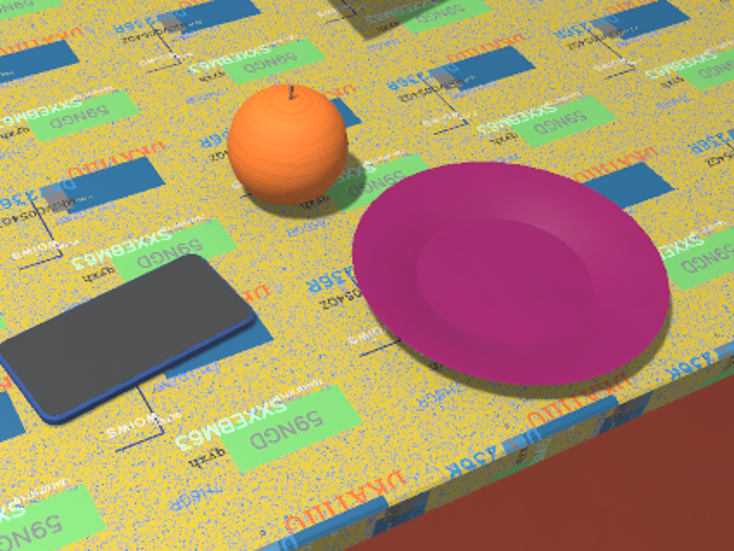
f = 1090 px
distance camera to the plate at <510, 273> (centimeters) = 72
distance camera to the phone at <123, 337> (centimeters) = 64
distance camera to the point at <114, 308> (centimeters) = 66
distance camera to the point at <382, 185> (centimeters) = 77
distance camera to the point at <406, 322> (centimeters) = 67
